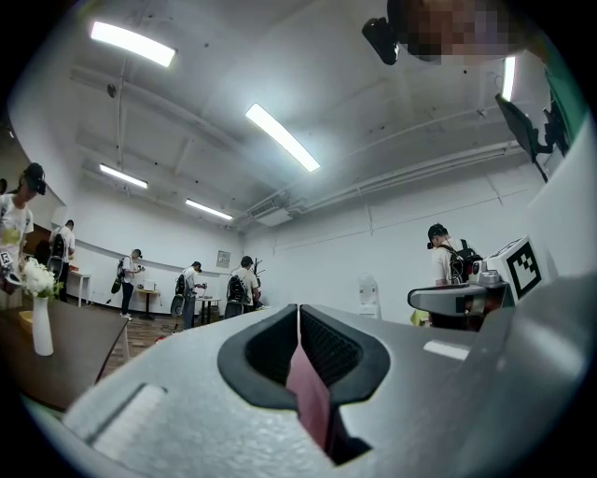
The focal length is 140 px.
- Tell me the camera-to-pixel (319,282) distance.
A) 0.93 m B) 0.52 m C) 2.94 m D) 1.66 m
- C)
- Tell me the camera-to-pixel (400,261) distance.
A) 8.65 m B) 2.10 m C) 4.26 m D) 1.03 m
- B)
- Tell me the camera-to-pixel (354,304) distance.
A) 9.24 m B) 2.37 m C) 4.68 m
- B)
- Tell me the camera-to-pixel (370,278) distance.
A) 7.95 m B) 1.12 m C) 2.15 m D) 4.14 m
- C)
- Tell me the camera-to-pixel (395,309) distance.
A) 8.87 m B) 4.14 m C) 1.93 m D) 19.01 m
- C)
